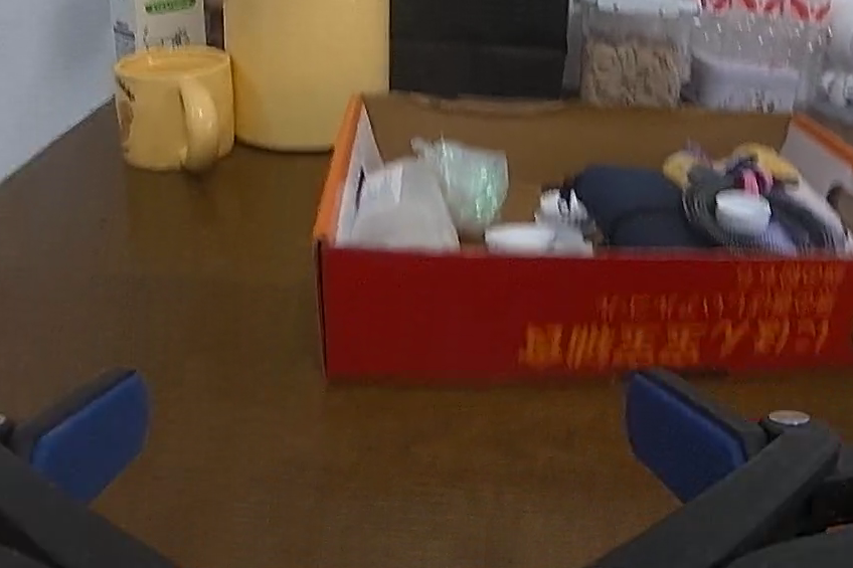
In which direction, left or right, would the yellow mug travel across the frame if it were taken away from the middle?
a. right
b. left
b.

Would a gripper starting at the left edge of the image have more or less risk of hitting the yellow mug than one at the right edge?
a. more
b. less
a.

